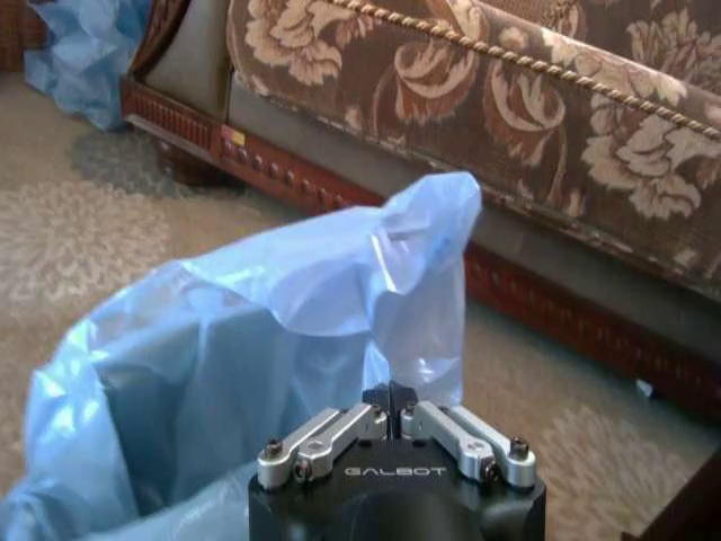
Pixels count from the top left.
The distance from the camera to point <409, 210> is twenty-four centimetres.
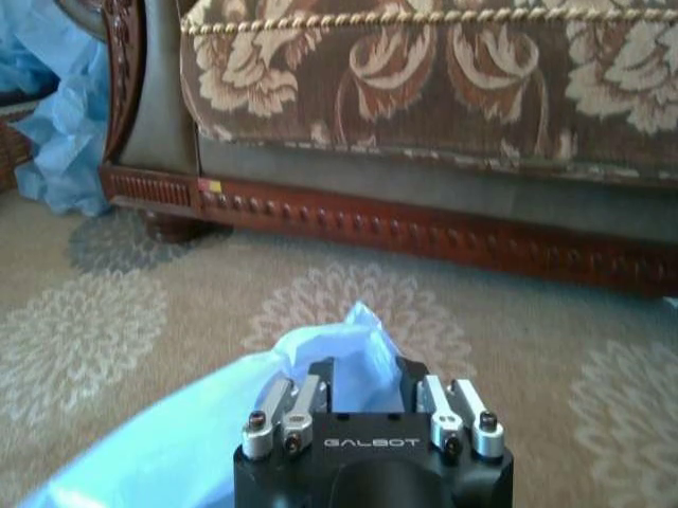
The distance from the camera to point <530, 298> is seventy-seven centimetres.
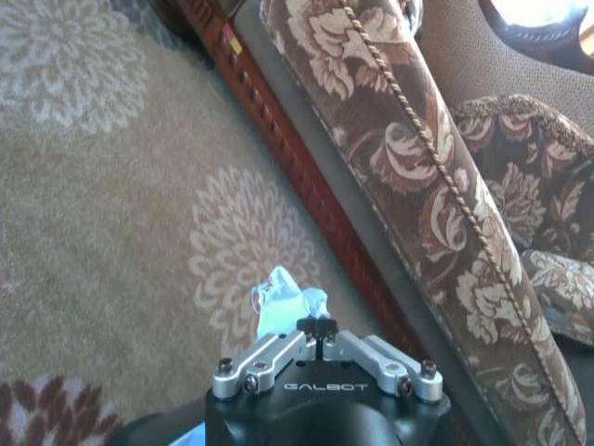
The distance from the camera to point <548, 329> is eighty-two centimetres.
